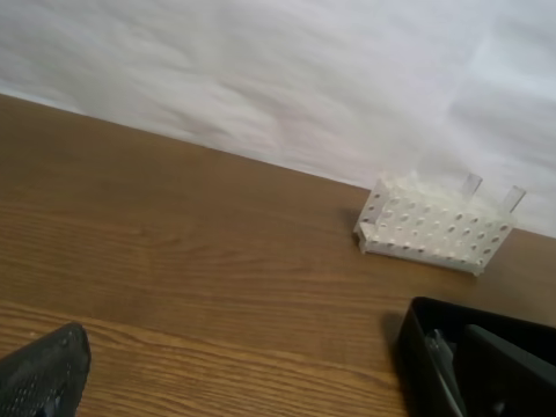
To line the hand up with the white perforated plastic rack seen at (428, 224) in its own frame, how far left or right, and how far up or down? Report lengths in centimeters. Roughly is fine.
Move the gripper 18 cm right and 15 cm down.
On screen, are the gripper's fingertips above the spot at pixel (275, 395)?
Yes.
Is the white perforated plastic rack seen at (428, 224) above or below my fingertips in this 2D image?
In the 2D image, the white perforated plastic rack seen at (428, 224) is above the fingertips.
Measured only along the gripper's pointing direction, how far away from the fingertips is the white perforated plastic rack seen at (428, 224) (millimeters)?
Roughly 353 mm ahead of the tips.
